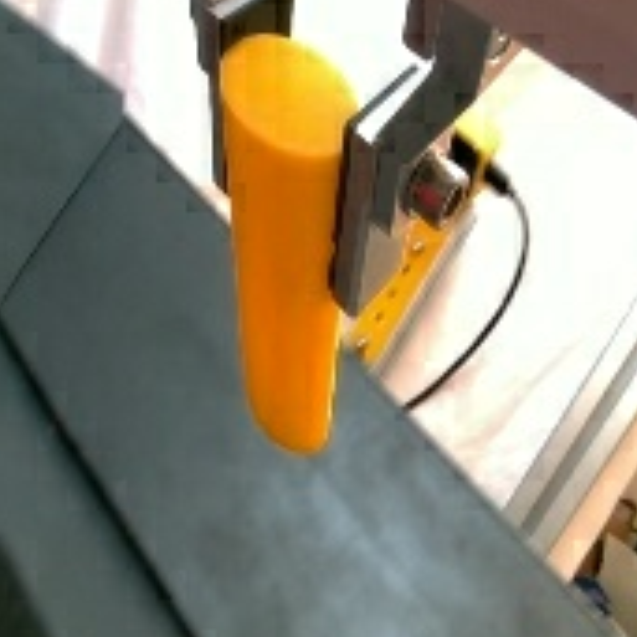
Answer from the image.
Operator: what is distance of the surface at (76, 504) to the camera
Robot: The surface at (76, 504) sits about 36.8 centimeters away.
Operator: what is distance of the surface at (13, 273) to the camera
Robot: The surface at (13, 273) sits about 46.1 centimeters away.
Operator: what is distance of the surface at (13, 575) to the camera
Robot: The surface at (13, 575) sits about 24.1 centimeters away.
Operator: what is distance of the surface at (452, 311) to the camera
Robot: The surface at (452, 311) sits about 55.3 centimeters away.
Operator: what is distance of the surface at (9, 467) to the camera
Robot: The surface at (9, 467) sits about 34.7 centimeters away.
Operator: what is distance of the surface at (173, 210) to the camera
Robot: The surface at (173, 210) sits about 52.7 centimeters away.
